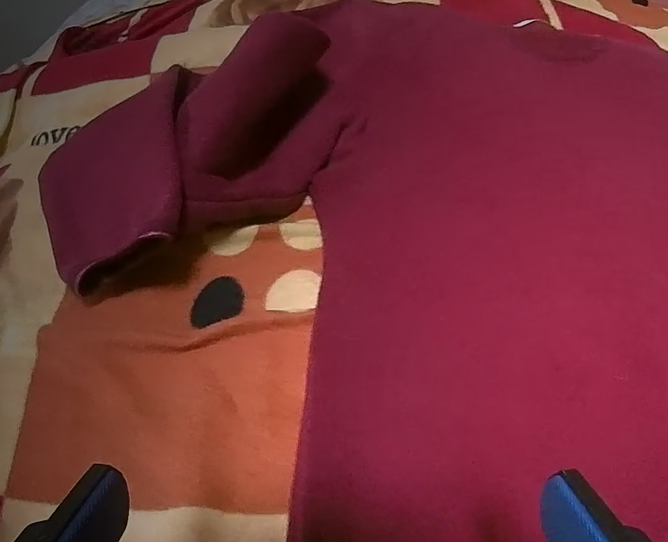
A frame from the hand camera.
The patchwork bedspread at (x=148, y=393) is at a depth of 20.2 cm.
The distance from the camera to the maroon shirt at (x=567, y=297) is 21.9 cm.
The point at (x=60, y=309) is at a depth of 23.3 cm.
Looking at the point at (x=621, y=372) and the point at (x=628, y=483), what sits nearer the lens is the point at (x=628, y=483).
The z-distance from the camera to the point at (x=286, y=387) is 20.3 cm.
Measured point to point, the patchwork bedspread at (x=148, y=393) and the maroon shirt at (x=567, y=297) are 19.8 cm apart.
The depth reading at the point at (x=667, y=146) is 27.7 cm.
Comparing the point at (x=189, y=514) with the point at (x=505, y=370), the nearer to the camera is the point at (x=189, y=514).
